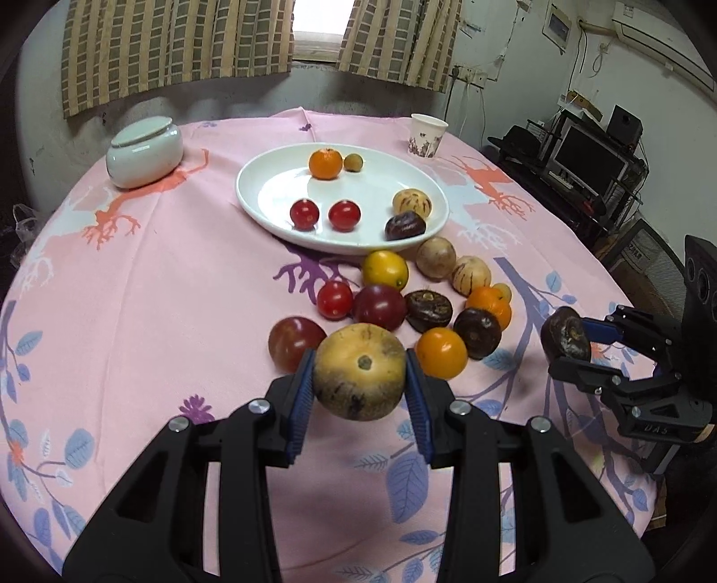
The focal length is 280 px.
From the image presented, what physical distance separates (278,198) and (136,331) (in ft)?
0.707

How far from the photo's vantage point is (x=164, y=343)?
16.8cm

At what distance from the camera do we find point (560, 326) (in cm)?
14.4

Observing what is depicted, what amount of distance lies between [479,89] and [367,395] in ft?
4.933

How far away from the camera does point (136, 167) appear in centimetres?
26.9

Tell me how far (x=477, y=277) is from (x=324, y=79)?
101.2cm

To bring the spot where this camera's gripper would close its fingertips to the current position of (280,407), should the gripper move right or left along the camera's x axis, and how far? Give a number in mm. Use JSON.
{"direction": "left", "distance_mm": 25}

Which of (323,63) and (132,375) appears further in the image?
(323,63)

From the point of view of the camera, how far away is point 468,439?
63 millimetres

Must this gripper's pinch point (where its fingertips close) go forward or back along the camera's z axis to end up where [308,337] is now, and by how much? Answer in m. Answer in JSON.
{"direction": "forward", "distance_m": 0.032}

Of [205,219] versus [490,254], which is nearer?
[205,219]

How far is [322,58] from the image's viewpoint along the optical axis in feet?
2.529

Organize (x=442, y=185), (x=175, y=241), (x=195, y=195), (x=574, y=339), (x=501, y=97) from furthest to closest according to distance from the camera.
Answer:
(x=501, y=97), (x=442, y=185), (x=195, y=195), (x=175, y=241), (x=574, y=339)

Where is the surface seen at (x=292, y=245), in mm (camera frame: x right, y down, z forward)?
(-60, -36, 247)

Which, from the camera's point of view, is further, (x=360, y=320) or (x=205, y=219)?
(x=205, y=219)

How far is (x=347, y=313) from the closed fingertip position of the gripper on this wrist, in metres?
0.081

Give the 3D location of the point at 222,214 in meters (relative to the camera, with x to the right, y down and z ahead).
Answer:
(-0.149, -0.077, 0.268)

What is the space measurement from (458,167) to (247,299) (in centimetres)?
47.1

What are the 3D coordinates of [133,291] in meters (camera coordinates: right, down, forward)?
(-0.202, 0.006, 0.187)

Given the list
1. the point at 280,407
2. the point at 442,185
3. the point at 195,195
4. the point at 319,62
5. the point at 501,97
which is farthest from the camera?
the point at 501,97

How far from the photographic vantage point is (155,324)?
6.90 inches

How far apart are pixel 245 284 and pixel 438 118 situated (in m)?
1.278

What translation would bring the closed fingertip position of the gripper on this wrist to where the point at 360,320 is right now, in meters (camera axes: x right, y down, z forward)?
(0.002, -0.009, 0.064)

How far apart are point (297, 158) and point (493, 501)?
41.3cm

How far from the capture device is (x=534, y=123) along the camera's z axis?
43.30 inches

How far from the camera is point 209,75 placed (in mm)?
584

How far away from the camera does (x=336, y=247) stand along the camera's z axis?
0.233 metres
